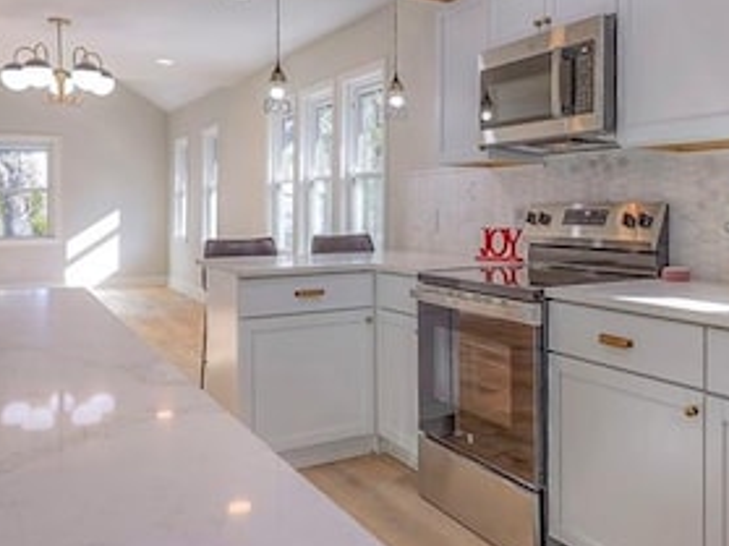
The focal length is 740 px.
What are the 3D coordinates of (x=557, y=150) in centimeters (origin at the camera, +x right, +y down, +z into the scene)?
(81, -51, 295)

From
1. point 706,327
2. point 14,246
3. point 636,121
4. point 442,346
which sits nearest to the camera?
point 706,327

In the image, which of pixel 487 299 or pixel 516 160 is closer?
pixel 487 299

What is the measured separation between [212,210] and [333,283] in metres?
5.99

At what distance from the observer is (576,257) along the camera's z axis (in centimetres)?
297

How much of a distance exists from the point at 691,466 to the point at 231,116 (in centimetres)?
724

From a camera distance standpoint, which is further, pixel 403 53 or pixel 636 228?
pixel 403 53

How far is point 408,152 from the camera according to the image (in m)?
4.64

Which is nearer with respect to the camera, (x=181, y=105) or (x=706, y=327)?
(x=706, y=327)

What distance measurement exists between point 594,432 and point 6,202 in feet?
30.2

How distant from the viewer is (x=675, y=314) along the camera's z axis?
183 cm

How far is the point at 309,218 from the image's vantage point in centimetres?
650

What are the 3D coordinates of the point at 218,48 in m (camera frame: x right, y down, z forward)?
(-1.24, -2.01, 6.75)

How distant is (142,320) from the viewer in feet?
25.9

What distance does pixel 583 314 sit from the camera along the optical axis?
2.17 meters

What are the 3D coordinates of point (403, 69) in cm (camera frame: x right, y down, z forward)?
(27, -132, 472)

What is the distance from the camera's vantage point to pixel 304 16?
5.36 metres

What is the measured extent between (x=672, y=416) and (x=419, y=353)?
4.18ft

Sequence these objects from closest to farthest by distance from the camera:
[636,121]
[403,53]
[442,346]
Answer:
[636,121], [442,346], [403,53]

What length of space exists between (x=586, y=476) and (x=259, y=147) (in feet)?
19.3

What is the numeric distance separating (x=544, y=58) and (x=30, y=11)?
4.67 m

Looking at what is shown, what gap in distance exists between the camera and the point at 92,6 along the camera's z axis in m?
5.63

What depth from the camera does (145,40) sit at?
6672 millimetres
